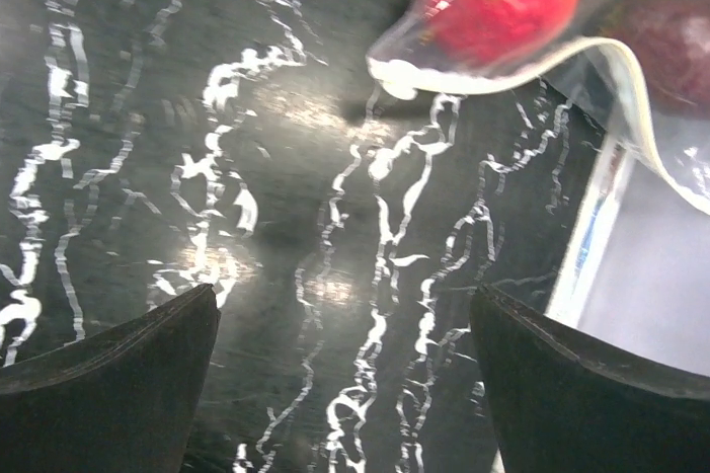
distance left right from fingers to the bag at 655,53 in cm? Round it.

right by 16 centimetres

distance left right from fingers to the food at 491,22 in cm? Round it.

right by 7 centimetres

